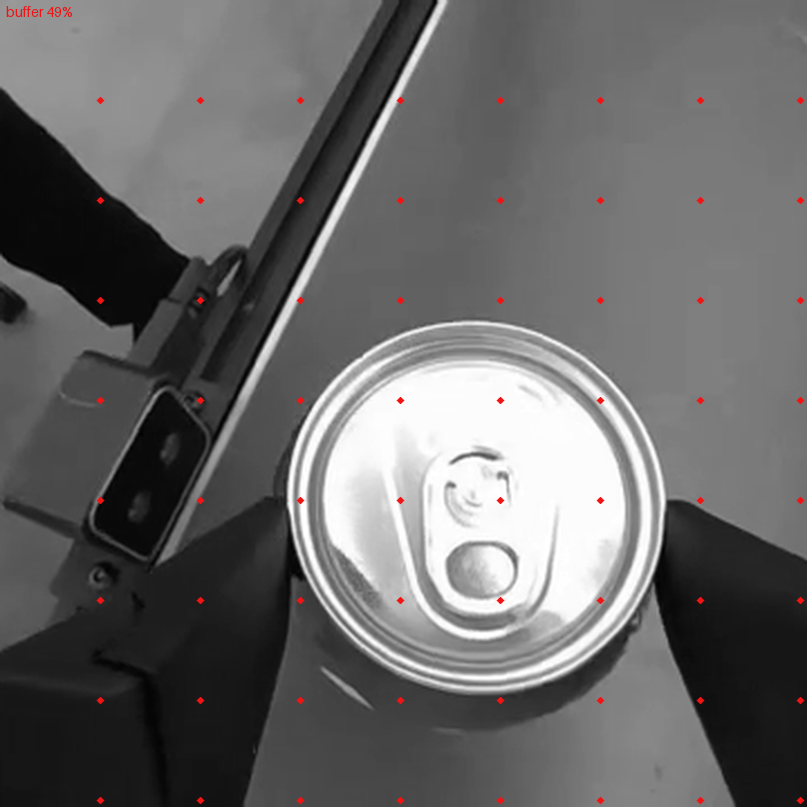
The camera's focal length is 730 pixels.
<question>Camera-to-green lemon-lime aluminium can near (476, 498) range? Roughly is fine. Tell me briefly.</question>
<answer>Maybe 10 centimeters.</answer>
